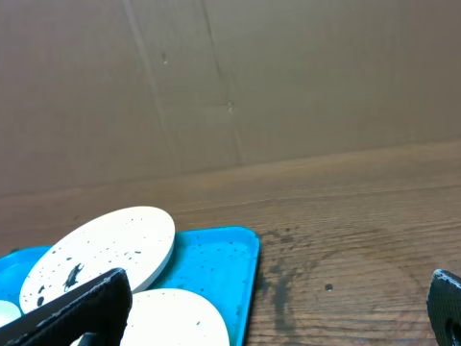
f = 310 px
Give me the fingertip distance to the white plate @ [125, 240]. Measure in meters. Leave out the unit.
0.408
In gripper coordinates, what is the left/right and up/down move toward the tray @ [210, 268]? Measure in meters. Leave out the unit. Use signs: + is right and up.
[-0.082, -0.191]
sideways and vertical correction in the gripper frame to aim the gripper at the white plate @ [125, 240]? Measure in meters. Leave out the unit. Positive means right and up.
[-0.217, -0.199]
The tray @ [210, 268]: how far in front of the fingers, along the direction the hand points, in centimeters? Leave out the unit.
22.1
